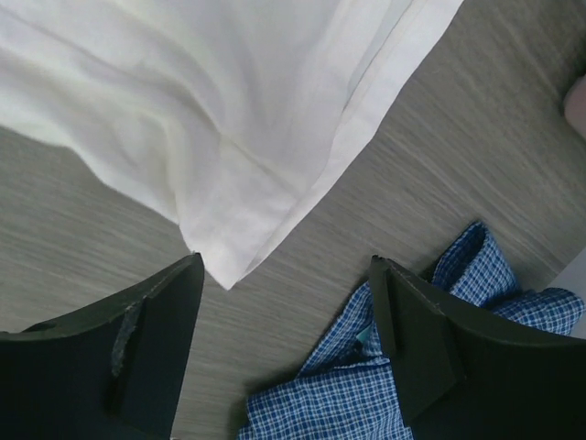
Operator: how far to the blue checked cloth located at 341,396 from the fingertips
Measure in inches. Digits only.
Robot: 6.8
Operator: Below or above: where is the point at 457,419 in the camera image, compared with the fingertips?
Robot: below
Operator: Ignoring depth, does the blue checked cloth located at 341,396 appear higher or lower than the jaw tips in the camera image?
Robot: lower
